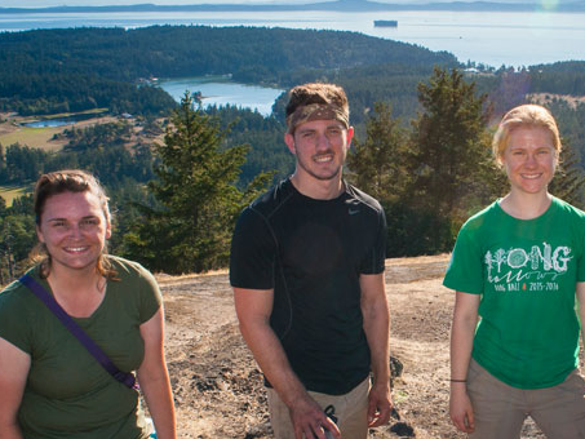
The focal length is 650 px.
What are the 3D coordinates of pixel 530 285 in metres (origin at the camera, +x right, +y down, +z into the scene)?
(1.25, 0.36, 3.25)

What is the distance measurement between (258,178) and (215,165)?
3927 millimetres

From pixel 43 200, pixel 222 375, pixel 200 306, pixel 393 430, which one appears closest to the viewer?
pixel 43 200

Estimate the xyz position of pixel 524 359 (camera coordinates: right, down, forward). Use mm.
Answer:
(1224, 744, 3249)

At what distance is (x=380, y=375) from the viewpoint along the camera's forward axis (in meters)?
3.76

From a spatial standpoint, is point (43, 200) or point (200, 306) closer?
point (43, 200)

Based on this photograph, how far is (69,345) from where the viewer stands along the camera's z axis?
3262 mm

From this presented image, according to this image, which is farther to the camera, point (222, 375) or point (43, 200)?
point (222, 375)

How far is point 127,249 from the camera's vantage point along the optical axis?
37695 mm

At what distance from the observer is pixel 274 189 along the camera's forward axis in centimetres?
346

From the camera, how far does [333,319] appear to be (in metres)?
3.49

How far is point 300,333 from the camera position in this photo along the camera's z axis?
11.4ft

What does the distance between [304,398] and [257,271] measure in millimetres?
669

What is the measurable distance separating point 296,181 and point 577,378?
1865mm

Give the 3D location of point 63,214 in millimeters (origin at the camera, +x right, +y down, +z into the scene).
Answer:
(-992, -26, 3249)

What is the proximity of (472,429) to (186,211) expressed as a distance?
32740 mm

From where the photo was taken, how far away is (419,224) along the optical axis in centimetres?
3451

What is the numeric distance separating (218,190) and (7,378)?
3260cm

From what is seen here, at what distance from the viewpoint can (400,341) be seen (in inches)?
365

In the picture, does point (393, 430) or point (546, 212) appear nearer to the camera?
point (546, 212)

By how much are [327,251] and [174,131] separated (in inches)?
1408

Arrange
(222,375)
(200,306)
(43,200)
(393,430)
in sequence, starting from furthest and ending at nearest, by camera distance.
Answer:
(200,306) → (222,375) → (393,430) → (43,200)

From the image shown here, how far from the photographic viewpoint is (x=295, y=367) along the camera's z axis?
3.52 m
